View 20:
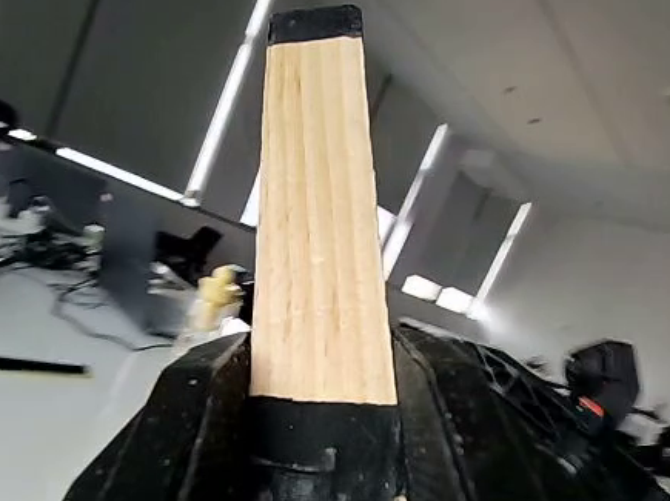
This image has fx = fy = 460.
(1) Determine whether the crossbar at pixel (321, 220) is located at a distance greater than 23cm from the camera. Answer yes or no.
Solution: no
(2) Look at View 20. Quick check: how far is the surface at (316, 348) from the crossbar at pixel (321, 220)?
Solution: 3.3cm
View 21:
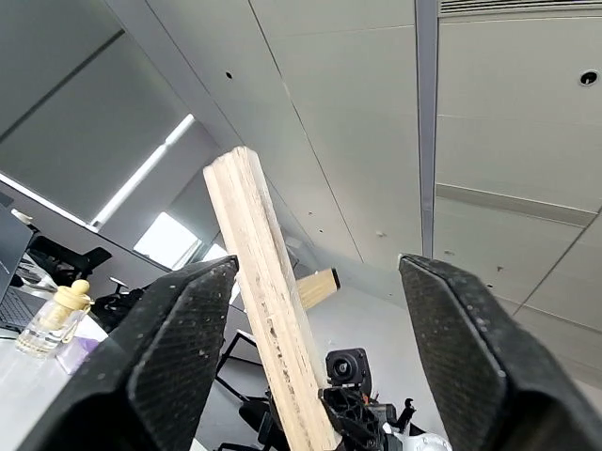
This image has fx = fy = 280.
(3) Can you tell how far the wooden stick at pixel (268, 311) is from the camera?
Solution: 18.6cm
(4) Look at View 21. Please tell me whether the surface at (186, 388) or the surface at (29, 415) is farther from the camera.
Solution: the surface at (29, 415)
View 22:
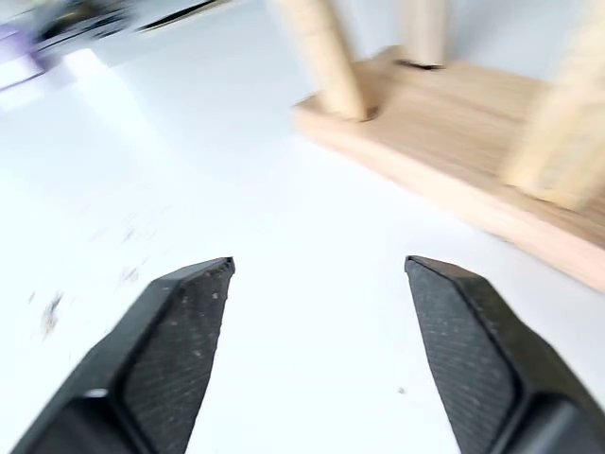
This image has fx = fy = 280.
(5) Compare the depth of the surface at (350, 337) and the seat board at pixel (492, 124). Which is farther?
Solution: the seat board at pixel (492, 124)
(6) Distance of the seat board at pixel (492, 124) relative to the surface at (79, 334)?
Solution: 29.2cm
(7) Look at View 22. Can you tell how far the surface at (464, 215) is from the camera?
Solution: 17.8cm
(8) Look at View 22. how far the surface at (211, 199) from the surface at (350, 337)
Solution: 15.2cm
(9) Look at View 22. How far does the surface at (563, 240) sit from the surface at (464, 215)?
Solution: 5.0cm
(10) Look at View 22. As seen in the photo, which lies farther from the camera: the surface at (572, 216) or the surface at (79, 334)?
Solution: the surface at (79, 334)
